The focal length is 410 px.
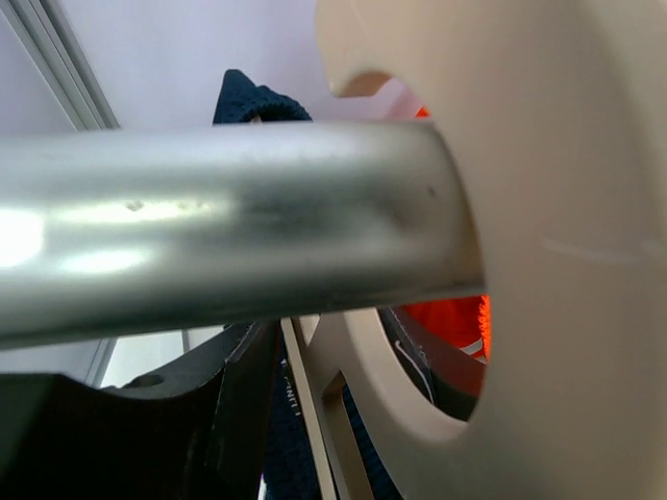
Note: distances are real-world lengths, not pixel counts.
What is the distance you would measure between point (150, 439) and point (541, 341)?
0.098ft

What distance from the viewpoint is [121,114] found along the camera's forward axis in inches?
17.79

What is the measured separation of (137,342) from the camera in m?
0.528

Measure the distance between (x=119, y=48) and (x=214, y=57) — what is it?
90 millimetres

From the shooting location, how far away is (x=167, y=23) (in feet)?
1.131

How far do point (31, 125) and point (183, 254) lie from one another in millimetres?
453

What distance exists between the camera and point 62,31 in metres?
0.355

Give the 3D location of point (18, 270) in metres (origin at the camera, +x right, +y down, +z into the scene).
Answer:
(-0.021, 0.001, 0.027)

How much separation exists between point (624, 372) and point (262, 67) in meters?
0.405

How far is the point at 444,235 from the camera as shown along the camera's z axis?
3.2cm

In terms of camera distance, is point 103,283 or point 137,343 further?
point 137,343

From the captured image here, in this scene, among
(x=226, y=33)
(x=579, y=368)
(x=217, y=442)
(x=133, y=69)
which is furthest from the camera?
(x=133, y=69)

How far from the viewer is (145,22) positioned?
34.6cm

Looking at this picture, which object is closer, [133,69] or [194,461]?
[194,461]

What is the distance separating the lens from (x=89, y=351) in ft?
1.700

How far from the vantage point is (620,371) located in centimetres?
2.0

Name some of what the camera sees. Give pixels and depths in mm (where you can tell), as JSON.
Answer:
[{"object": "beige hanger hook", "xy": [541, 260]}, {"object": "rail", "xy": [208, 229], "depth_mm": 29}]

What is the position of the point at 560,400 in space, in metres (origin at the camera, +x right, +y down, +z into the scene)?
(0.018, 0.012, 0.033)
